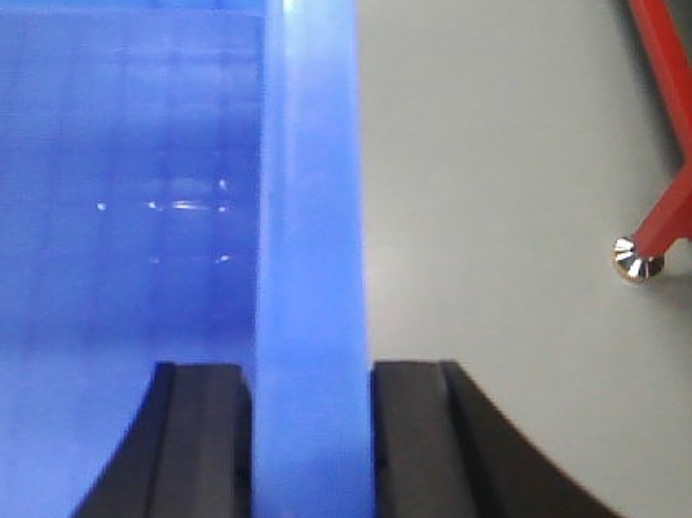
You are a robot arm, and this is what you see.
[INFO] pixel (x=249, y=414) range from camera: 10.9 centimetres
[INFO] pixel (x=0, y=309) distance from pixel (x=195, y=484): 20.7 centimetres
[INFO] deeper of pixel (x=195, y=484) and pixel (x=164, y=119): pixel (x=164, y=119)
